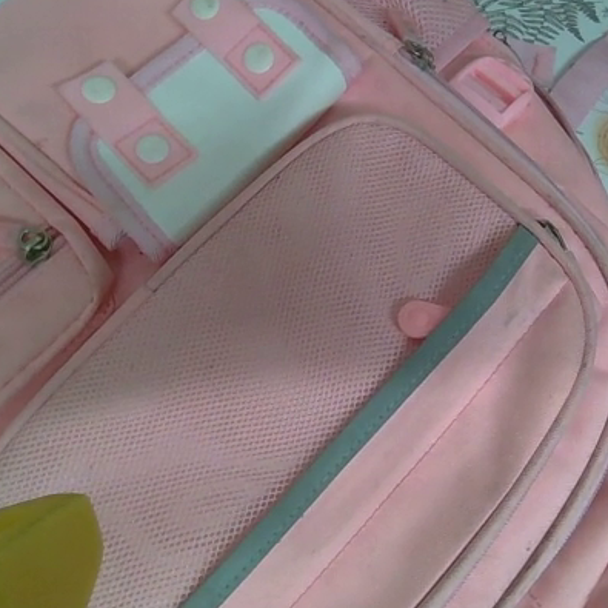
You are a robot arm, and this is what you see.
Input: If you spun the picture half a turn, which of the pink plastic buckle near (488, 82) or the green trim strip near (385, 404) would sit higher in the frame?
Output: the green trim strip
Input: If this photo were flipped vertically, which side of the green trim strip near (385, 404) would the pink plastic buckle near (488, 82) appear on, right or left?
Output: right
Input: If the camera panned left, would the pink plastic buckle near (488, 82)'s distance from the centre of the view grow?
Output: yes
